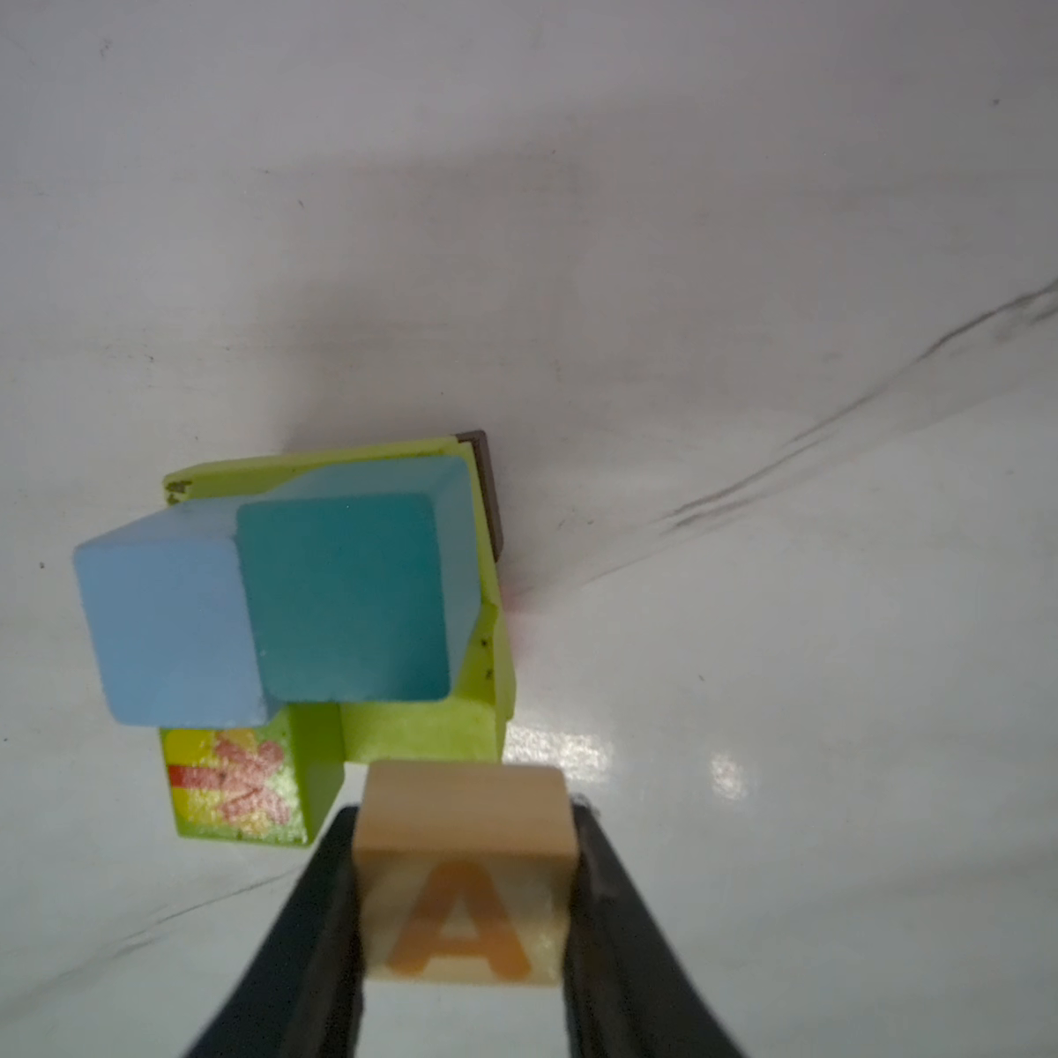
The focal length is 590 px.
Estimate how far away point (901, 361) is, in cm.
13.2
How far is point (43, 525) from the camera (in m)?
0.18
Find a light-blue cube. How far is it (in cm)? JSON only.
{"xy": [159, 570], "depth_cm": 9.1}
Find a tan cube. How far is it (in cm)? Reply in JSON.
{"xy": [465, 850], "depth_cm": 7.9}
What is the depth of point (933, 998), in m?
0.17
